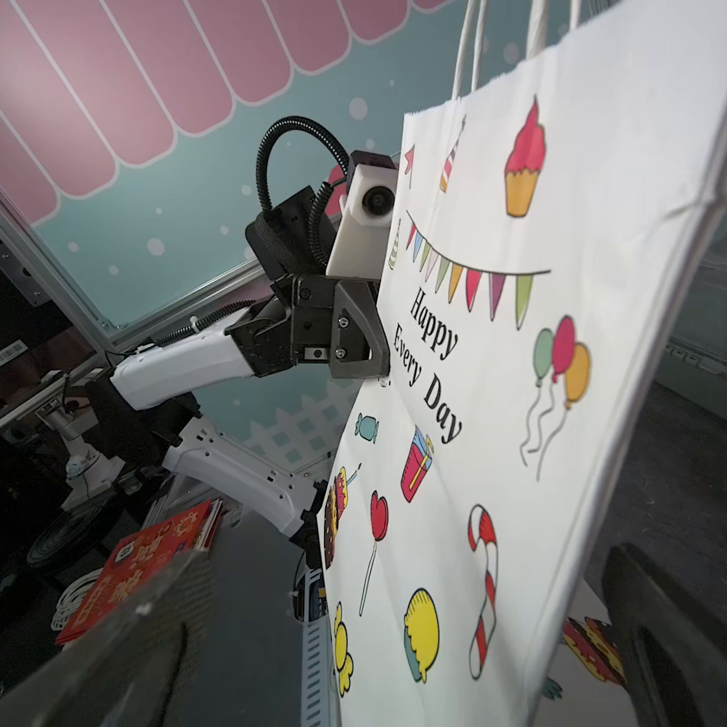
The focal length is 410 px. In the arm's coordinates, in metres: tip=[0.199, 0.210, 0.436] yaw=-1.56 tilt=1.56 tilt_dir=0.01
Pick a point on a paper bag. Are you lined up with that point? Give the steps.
Paper bag: pixel (557, 377)
Where the gripper would land if lowered straight down: (460, 673)
Offset right in the picture ≈ 0.047 m
Offset up in the picture ≈ 0.014 m
Picture right, in the arm's axes = (cos(yaw), sin(yaw)) = (cos(-1.56), sin(-1.56)) = (0.011, -1.000)
Picture up, in the arm's axes = (-sin(yaw), cos(yaw)) = (1.000, 0.011)
Move = offset right * picture right + offset up * picture up = 0.047 * (0.011, -1.000) + 0.014 * (1.000, 0.011) = (0.015, -0.047) m
Goal = tip + move = (0.199, 0.210) + (0.015, -0.047) = (0.214, 0.163) m
Distance to move = sqrt(0.015^2 + (-0.047)^2) = 0.049 m
Lined up (within 0.02 m)? 0.049 >= 0.02, so no
